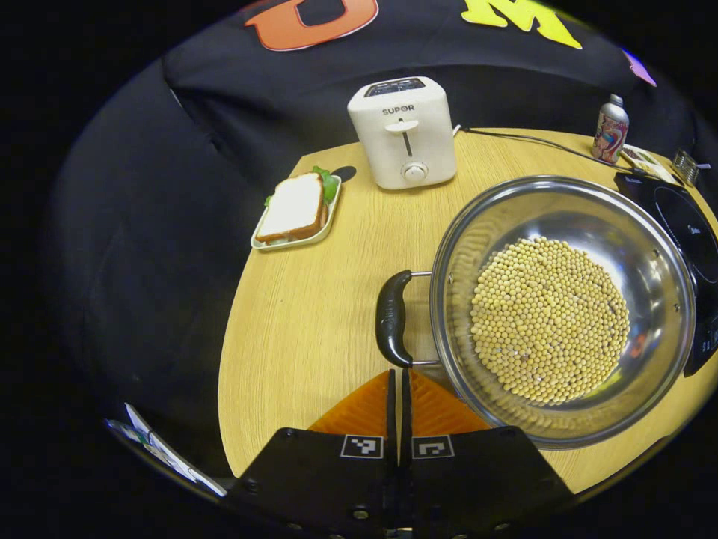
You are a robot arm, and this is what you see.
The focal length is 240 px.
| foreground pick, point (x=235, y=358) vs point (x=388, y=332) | Point (x=388, y=332) |
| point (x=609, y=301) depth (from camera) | 134 millimetres |
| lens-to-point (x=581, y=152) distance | 255 millimetres |
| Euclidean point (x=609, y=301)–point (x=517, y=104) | 461 millimetres |
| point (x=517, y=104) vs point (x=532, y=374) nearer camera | Point (x=532, y=374) |
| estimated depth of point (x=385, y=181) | 310 millimetres |
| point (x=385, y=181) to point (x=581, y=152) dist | 405 millimetres |
